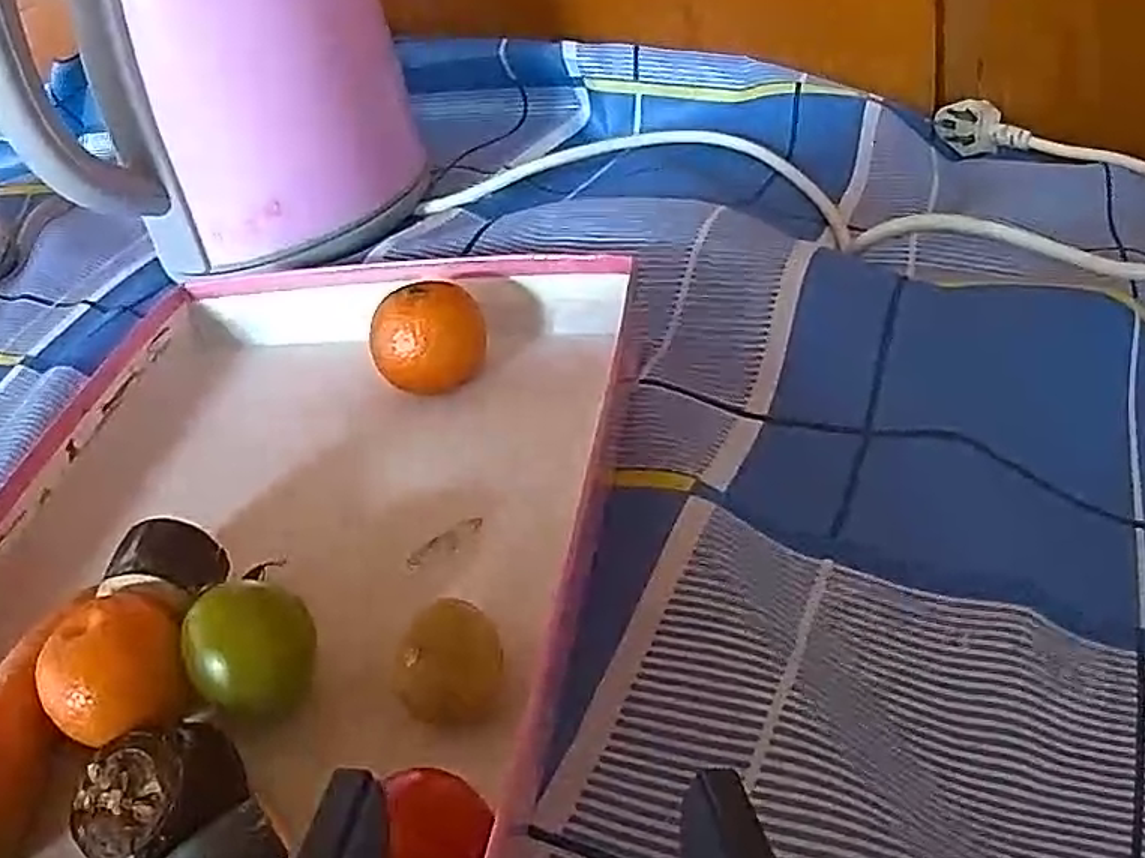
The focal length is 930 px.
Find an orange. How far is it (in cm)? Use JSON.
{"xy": [422, 327], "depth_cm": 28.8}
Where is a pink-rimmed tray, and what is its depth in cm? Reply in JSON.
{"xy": [248, 416], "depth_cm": 31.2}
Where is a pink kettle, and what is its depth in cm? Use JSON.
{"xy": [222, 3], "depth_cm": 30.8}
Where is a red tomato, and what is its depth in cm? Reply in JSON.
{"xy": [440, 822], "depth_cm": 16.8}
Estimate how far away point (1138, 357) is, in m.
0.278
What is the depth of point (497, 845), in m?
0.156
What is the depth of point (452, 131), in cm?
48.6
